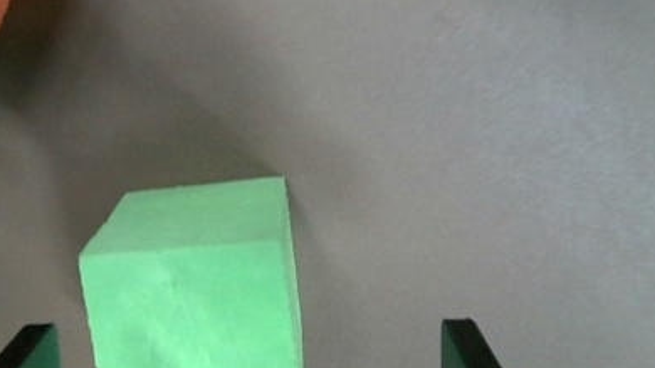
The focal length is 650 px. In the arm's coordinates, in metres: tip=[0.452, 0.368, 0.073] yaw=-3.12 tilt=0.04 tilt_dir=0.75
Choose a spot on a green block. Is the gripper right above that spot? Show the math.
Green block: at (193, 335)
Spot straight below the gripper: (257, 294)
Gap right in the picture: about -0.019 m
Gap up in the picture: about -0.013 m
Picture right, in the arm's axes = (cos(yaw), sin(yaw)) = (cos(-3.12), sin(-3.12)) = (-1.000, -0.022)
Picture up, in the arm's axes = (-sin(yaw), cos(yaw)) = (0.022, -1.000)
Move = gap right * picture right + gap up * picture up = -0.019 * (-1.000, -0.022) + (-0.013) * (0.022, -1.000) = (0.019, 0.013) m
Target = tip + move = (0.452, 0.368) + (0.019, 0.013) = (0.471, 0.381) m
Length of the move = sqrt(0.019^2 + 0.013^2) = 0.023 m
Lined up (within 0.02 m)? 0.023 >= 0.02, so no
